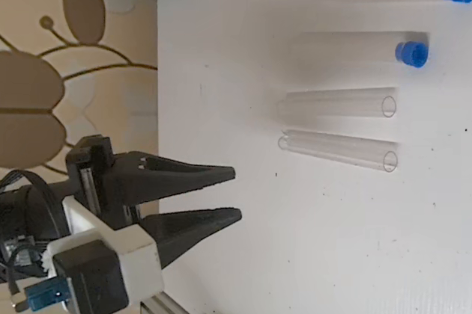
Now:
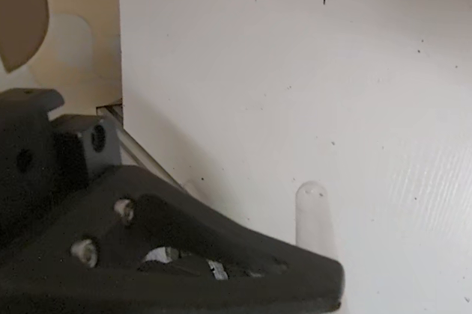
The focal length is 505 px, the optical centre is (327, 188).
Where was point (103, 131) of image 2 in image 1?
moved
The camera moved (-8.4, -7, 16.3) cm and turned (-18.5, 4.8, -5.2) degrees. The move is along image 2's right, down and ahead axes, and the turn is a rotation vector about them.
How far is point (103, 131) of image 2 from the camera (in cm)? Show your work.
In image 1: it moved, so can't triangulate
Depth by eye: about 17.1 cm
